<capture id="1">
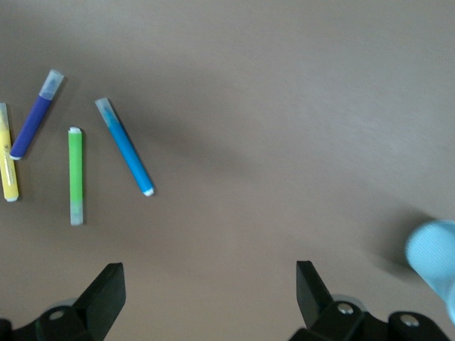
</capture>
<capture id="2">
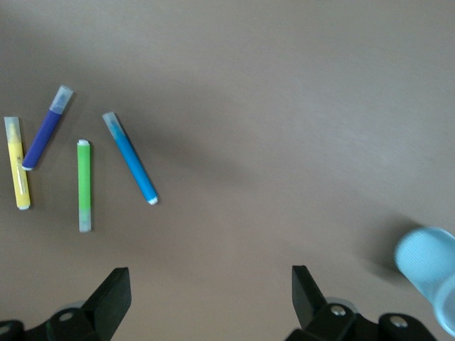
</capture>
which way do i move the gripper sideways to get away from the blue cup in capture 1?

left

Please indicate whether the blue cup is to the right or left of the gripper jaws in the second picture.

right

